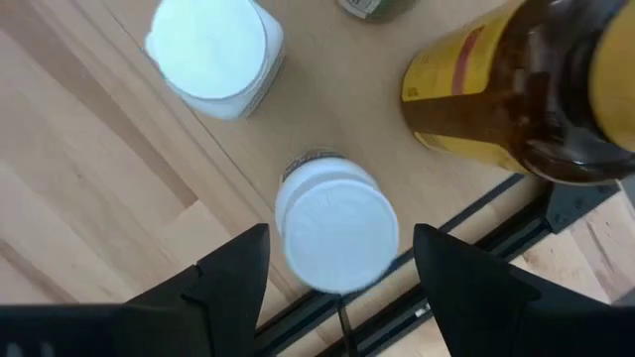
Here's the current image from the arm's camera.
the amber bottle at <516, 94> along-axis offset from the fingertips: 1.0 cm
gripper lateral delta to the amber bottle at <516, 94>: right: 5.5 cm
